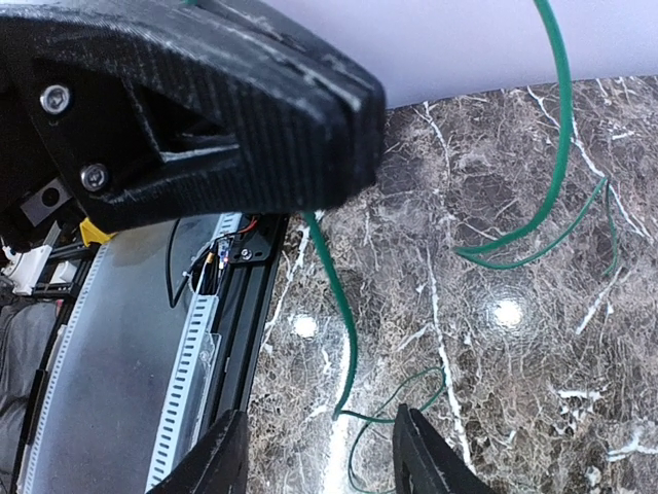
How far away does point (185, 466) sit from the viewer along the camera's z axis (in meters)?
0.06

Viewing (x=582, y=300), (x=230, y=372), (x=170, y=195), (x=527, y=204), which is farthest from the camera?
(x=230, y=372)

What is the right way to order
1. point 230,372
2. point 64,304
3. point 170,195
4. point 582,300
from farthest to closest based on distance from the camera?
point 64,304 > point 230,372 > point 582,300 > point 170,195

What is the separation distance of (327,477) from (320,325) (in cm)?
15.3

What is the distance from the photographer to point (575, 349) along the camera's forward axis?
0.776 feet

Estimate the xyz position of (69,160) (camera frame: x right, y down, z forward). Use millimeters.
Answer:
(-57, -20, 65)

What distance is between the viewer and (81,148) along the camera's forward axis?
0.07 meters

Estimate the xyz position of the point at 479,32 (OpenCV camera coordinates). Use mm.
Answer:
(236, -317, 415)

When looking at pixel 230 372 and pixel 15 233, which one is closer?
pixel 15 233

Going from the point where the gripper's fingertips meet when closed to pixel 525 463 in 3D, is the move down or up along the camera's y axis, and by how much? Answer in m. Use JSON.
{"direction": "down", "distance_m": 0.117}

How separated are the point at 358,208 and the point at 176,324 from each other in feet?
0.94

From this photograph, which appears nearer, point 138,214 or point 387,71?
point 138,214

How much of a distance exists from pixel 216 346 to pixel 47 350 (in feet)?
1.66

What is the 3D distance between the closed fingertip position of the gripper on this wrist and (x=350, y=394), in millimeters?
230

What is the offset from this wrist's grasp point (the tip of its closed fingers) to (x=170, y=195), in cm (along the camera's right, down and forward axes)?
(-2.9, -6.2, -3.1)

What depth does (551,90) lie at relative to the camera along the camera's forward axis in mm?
396

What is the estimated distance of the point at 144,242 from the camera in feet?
1.97

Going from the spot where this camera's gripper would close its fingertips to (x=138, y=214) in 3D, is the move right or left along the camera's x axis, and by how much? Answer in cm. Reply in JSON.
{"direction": "left", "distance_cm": 4.1}

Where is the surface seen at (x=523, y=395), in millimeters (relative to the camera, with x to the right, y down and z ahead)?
(168, 121, 239)

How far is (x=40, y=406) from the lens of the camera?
49.4 cm

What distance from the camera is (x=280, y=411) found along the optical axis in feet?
1.06

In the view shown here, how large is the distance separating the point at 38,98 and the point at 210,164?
44 mm

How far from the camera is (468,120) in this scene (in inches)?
16.92

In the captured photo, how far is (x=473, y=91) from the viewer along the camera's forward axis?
1.615 feet

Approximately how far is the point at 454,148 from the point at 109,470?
630mm

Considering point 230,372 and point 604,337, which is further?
point 230,372

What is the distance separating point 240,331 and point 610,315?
15.28 inches
